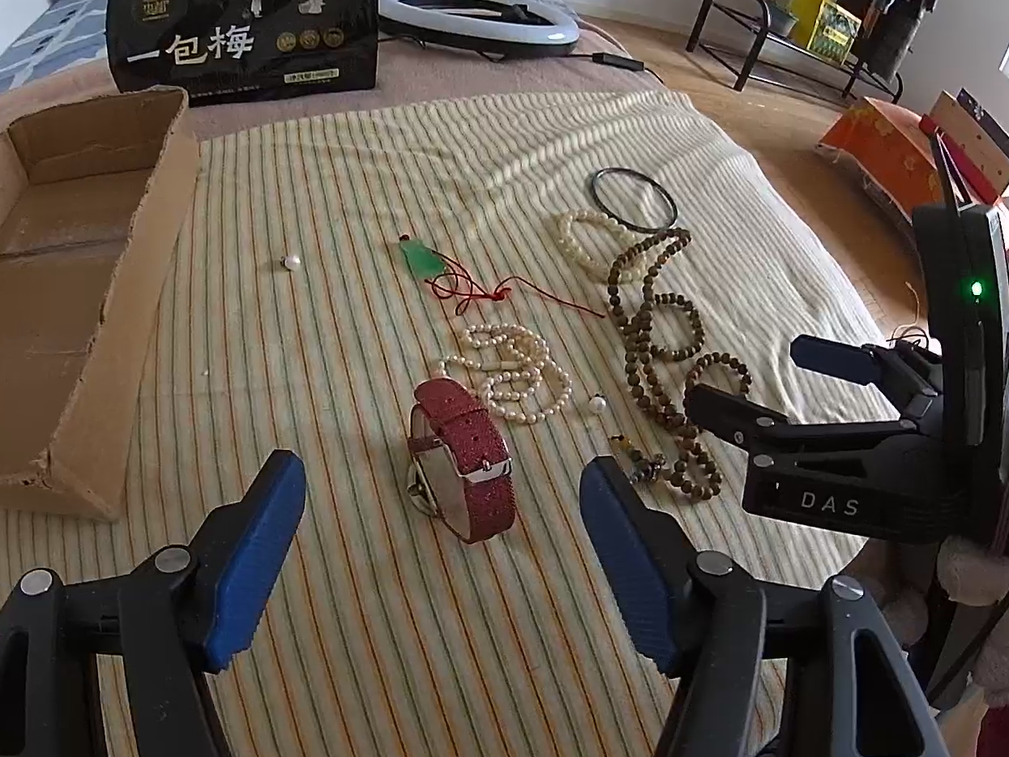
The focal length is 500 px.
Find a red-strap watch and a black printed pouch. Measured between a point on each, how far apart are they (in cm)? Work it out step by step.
Red-strap watch: pixel (463, 461), depth ≈ 16.2 cm
Black printed pouch: pixel (244, 20), depth ≈ 33.2 cm
Difference across the image ≈ 34.4 cm
Depth difference = 33.2 - 16.2 = 17.0 cm
Total distance = √(difference across the image² + depth difference²) = √(34.4² + 17.0²) = 38.4 cm
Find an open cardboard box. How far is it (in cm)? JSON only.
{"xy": [143, 275], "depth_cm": 20.7}
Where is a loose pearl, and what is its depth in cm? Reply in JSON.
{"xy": [292, 263], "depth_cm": 26.4}
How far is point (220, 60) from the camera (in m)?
0.344
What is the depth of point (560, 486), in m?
0.212
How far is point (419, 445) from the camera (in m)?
0.195
